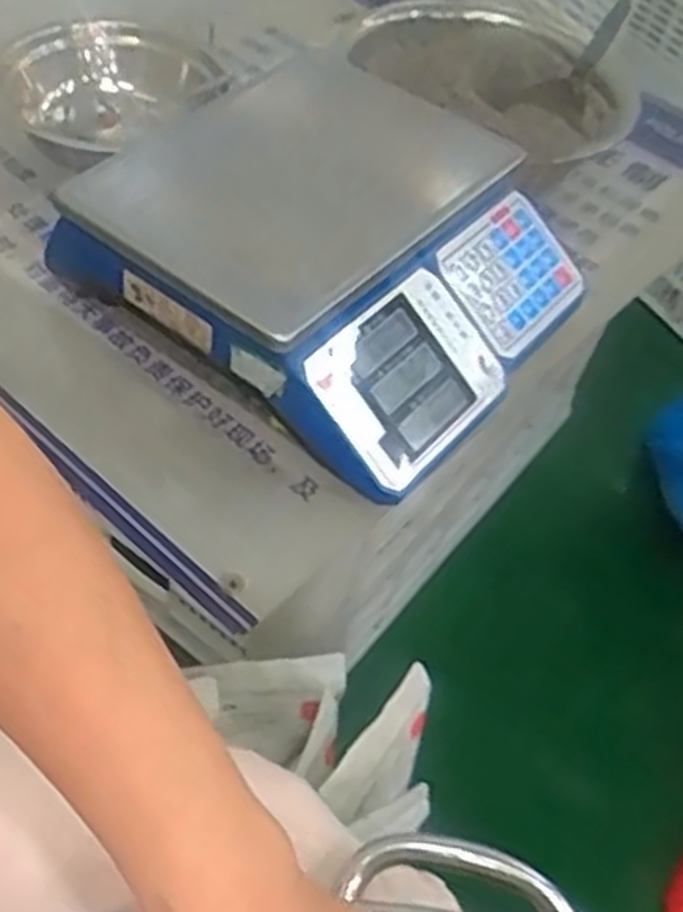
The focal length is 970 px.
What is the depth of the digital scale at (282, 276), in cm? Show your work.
Opposite edges: (130, 143), (497, 403)
Actual size ≈ 34.5 cm
Size in pixels = sqrt((497 - 130)^2 + (403 - 143)^2) = 450 px
Depth = focal length * actual size / size in pixels = 970 * 34.5 / 450 = 74.4 cm
